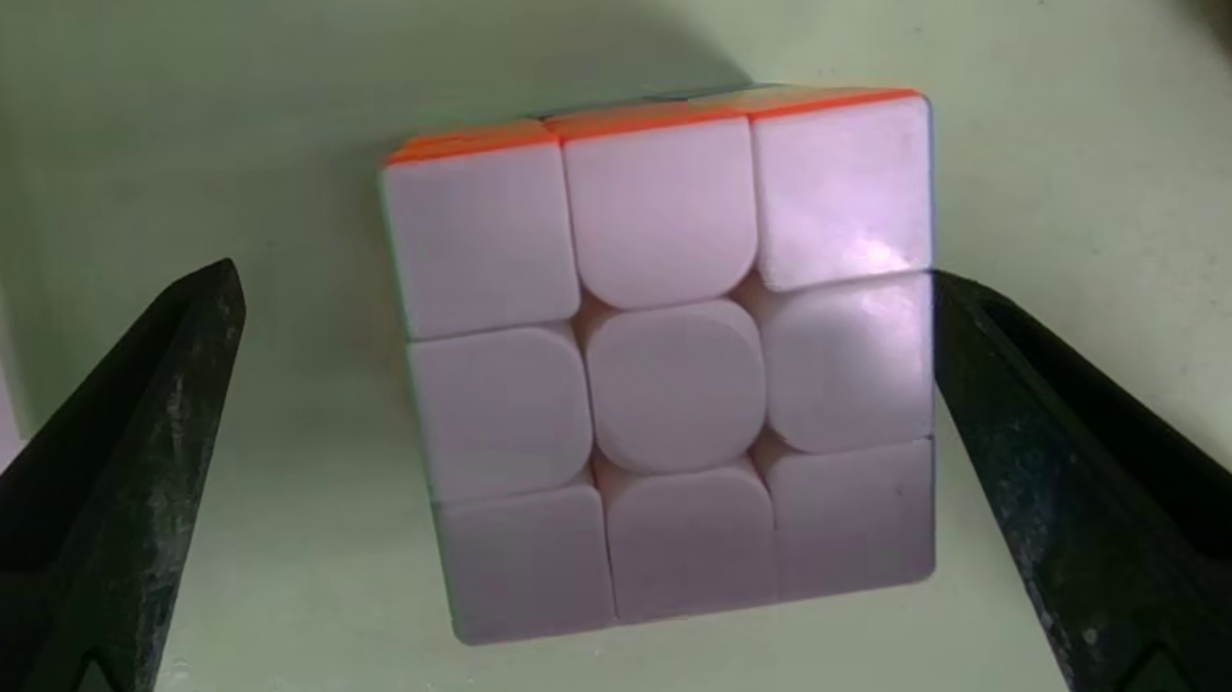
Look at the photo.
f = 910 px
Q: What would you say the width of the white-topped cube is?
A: 0.019 metres.
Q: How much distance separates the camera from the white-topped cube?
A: 0.095 metres.
